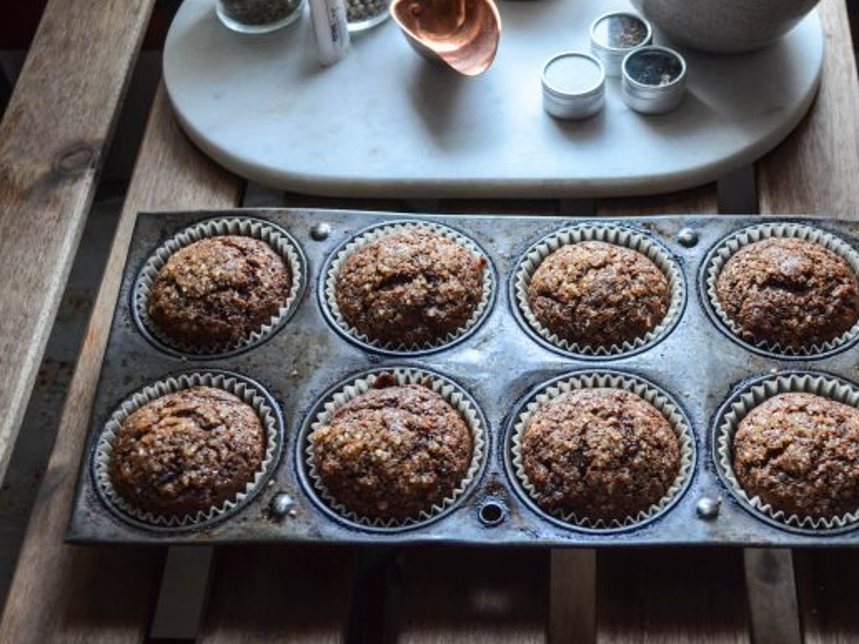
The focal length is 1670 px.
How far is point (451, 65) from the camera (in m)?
0.751
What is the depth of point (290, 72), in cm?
76.5
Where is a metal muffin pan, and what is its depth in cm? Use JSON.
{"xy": [500, 396], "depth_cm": 65.2}
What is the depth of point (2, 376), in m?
0.659
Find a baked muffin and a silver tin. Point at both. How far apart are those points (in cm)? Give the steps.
Baked muffin: pixel (600, 455), depth ≈ 62.8 cm
Silver tin: pixel (573, 85), depth ≈ 74.1 cm
Gap in the image plane ≈ 15.3 cm
Depth gap = 74.1 − 62.8 = 11.3 cm
Distance = √(gap in the image plane² + depth gap²) = √(15.3² + 11.3²) = 19.0 cm
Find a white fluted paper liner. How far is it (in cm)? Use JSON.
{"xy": [828, 393], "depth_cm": 65.4}
